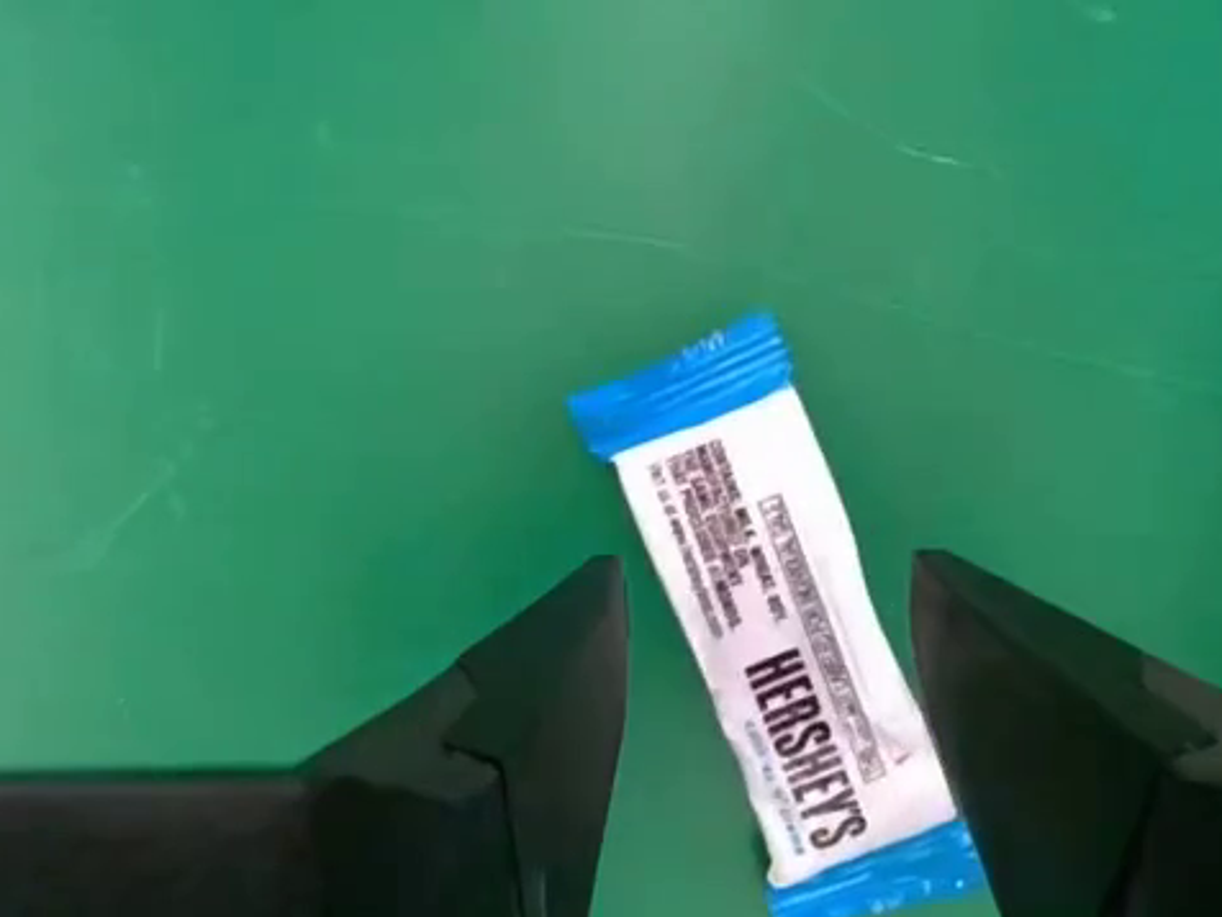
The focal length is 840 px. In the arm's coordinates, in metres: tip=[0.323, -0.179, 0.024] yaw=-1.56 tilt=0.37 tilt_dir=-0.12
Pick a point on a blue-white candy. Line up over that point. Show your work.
Blue-white candy: at (761, 640)
Spot straight below the gripper: (743, 576)
Error right in the image ≈ 0.003 m
Error up in the image ≈ -0.010 m
Image right, in the arm's axes = (cos(yaw), sin(yaw)) = (cos(-1.56), sin(-1.56)) = (0.011, -1.000)
Image up, in the arm's axes = (-sin(yaw), cos(yaw)) = (1.000, 0.011)
Move = error right · image right + error up · image up = 0.003 · (0.011, -1.000) + (-0.010) · (1.000, 0.011) = (-0.010, -0.003) m
Goal = tip + move = (0.323, -0.179) + (-0.010, -0.003) = (0.313, -0.182) m
Distance to move = √((-0.010)² + (-0.003)²) = 0.010 m
Already lined up (within 0.02 m)? 0.010 < 0.02, so yes
